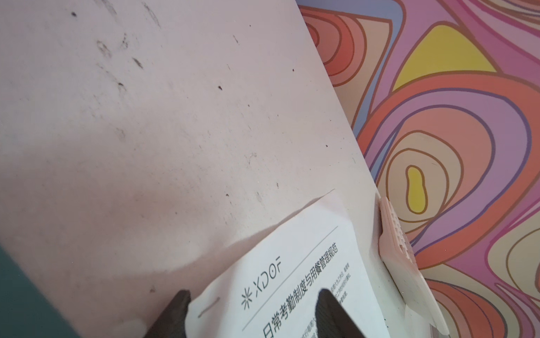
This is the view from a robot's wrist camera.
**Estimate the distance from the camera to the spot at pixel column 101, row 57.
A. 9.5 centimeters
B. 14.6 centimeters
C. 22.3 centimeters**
A

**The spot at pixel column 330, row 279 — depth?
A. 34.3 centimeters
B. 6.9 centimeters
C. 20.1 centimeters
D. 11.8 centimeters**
C

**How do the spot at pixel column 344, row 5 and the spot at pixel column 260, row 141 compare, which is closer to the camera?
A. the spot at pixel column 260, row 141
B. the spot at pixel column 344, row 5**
A

